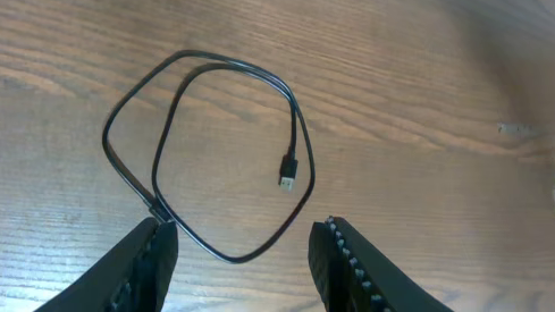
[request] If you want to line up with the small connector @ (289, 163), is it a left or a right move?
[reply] right
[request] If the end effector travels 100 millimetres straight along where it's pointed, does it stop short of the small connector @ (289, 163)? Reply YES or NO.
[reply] YES
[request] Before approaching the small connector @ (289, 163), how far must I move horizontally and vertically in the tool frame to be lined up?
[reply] right 48 millimetres, then down 157 millimetres
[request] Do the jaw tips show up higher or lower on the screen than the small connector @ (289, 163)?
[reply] lower
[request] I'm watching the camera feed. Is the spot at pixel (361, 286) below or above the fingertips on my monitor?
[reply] below
